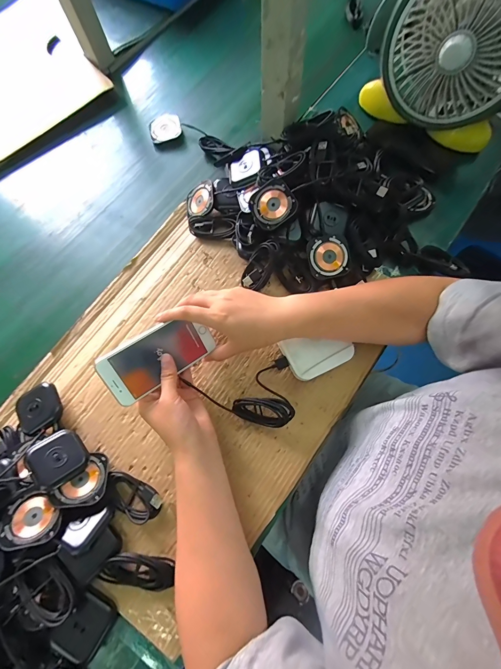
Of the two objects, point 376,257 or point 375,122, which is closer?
point 376,257

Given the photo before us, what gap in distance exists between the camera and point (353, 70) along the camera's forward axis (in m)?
0.620

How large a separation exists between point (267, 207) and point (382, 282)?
0.190m

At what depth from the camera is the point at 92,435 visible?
39.8cm

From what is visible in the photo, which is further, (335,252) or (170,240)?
(170,240)

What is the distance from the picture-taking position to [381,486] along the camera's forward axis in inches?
11.49

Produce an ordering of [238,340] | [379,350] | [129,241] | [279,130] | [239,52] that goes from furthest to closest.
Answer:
[239,52]
[129,241]
[279,130]
[379,350]
[238,340]

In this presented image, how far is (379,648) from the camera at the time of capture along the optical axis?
0.673ft

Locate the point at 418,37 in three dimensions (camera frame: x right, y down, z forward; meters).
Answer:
(0.260, -0.458, 0.464)

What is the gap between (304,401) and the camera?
16.28 inches

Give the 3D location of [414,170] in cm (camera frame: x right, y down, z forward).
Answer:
(27.3, -27.3, 50.1)

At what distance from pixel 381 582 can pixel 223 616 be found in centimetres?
16.4

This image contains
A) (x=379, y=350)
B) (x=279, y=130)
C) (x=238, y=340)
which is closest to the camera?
(x=238, y=340)

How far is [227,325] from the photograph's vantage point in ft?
1.162

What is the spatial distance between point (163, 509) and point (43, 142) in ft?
2.209

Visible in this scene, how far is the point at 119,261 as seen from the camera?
519mm

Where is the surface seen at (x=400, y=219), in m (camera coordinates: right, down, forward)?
(0.228, -0.174, 0.455)

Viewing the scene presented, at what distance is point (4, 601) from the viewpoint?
0.331 metres

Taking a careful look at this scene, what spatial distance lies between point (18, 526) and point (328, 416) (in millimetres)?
383

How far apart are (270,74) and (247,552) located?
0.582 m

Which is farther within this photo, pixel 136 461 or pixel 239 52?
pixel 239 52

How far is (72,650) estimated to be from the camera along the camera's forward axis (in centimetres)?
31.9

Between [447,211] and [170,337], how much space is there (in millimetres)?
489
